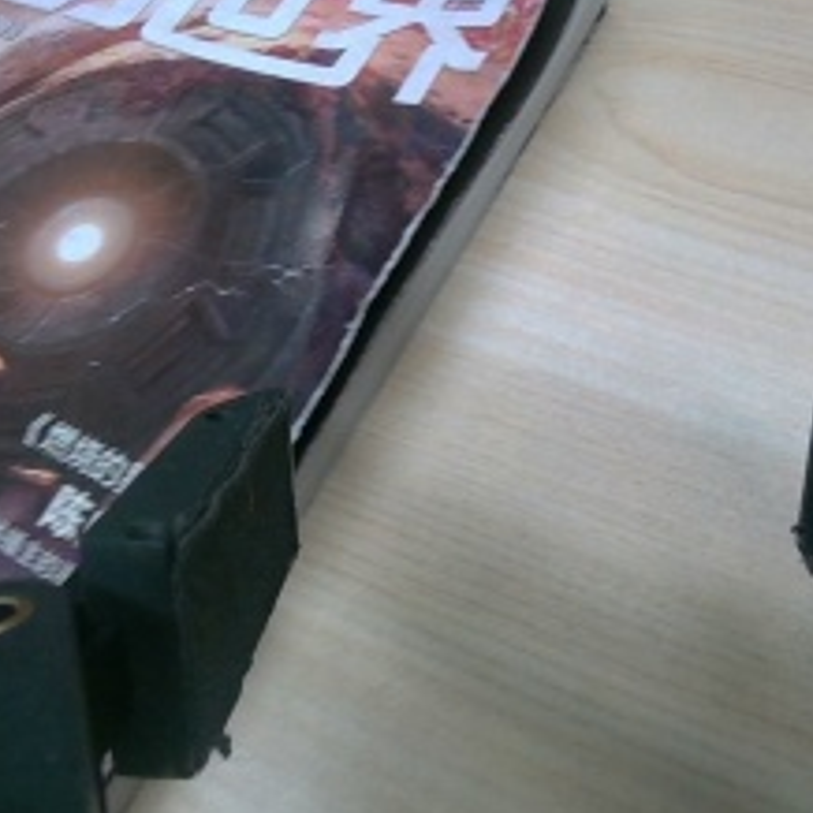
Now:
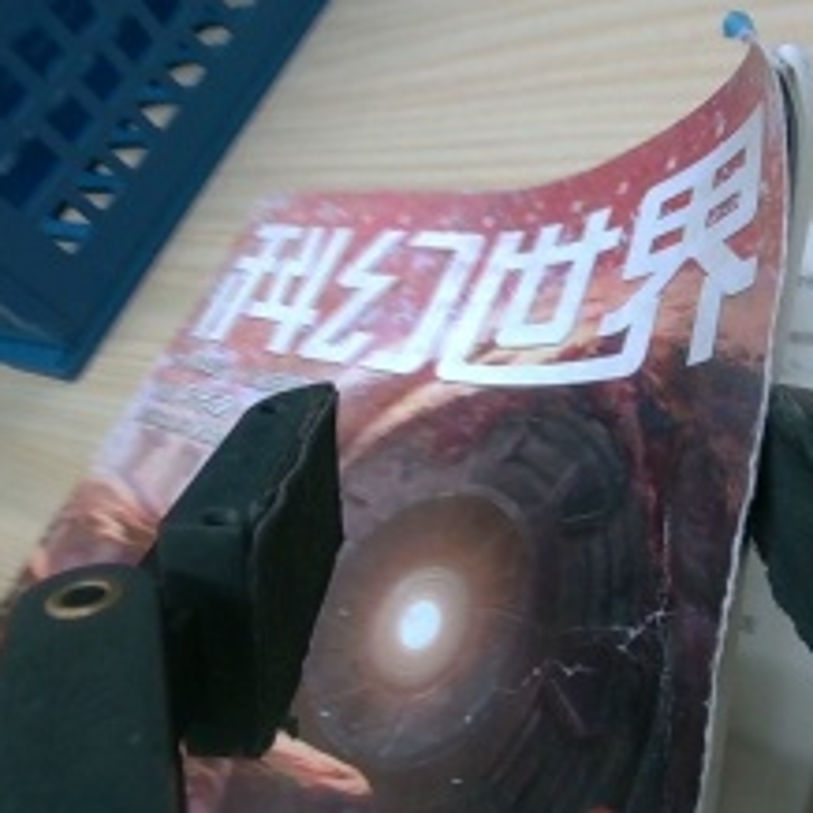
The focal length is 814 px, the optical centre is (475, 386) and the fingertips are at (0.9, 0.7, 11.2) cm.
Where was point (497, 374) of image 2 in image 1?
[203, 49]
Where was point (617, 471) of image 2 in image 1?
[303, 155]
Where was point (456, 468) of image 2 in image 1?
[143, 119]
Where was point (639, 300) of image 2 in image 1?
[361, 32]
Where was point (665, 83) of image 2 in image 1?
out of view
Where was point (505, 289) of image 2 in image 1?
out of view
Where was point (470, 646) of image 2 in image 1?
[127, 264]
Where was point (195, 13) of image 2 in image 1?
out of view
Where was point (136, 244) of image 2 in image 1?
out of view
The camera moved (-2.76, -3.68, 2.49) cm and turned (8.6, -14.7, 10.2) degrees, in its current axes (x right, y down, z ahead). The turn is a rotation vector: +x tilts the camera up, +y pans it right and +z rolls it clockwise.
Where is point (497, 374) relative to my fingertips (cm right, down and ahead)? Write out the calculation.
In image 1: (203, 49)
Lens distortion: small
Corrected for the turn = (203, 49) rotated by (-8.6, 14.7, -10.2) degrees = (388, 229)
Shift in y = 229 - 374 = -145 px
Pixels from centre = 229 - 386 = -157 px
Depth = (focal length * move down - pixels from centre * move ahead) / shift = (814 * (-3.68) - (-157) * 2.49) / (-145) = (-2995.52 - (-390.93)) / (-145) = -2604.59 / (-145) = 18.0 cm
Right of the camera = (x - centre x) * depth / focal length = (497 - 475) * 18.0 / 814 = 0.5 cm
Down from the camera = (y - centre y) * depth / focal length = (374 - 386) * 18.0 / 814 = -0.3 cm
Offset = (right, down, depth) - fingertips = (0.5, -0.3, 18.0) - (0.9, 0.7, 11.2) = (-0.4, -1.0, 6.8) cm
Between the fingers? no
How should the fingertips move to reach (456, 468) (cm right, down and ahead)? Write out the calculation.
In image 1: (143, 119)
Lens distortion: small
Corrected for the turn = (143, 119) rotated by (-8.6, 14.7, -10.2) degrees = (347, 301)
Shift in y = 301 - 468 = -167 px
Pixels from centre = 301 - 386 = -85 px
Depth = (focal length * move down - pixels from centre * move ahead) / shift = (814 * (-3.68) - (-85) * 2.49) / (-167) = (-2995.52 - (-211.65)) / (-167) = -2783.87 / (-167) = 16.7 cm
Right of the camera = (x - centre x) * depth / focal length = (456 - 475) * 16.7 / 814 = -0.4 cm
Down from the camera = (y - centre y) * depth / focal length = (468 - 386) * 16.7 / 814 = 1.7 cm
Offset = (right, down, depth) - fingertips = (-0.4, 1.7, 16.7) - (0.9, 0.7, 11.2) = (-1.3, 1.0, 5.5) cm
Between the fingers? no
